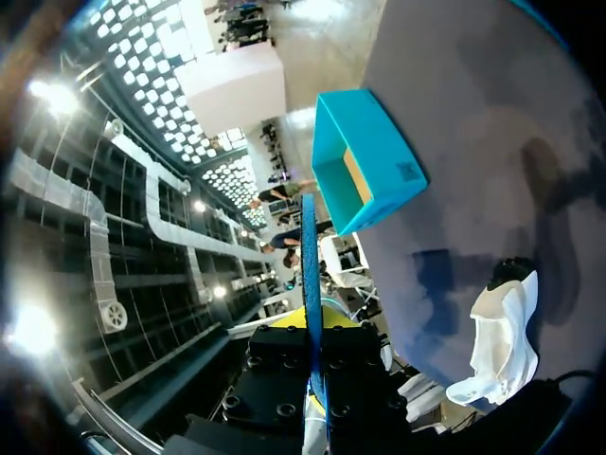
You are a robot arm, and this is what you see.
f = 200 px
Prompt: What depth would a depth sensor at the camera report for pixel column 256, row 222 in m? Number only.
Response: 7.6

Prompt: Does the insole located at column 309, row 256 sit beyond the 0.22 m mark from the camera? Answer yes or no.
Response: No

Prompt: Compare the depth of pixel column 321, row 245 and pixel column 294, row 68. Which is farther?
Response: pixel column 294, row 68

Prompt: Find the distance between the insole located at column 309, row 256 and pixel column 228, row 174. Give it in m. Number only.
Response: 7.9

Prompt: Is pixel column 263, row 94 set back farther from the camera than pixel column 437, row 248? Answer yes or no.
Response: Yes

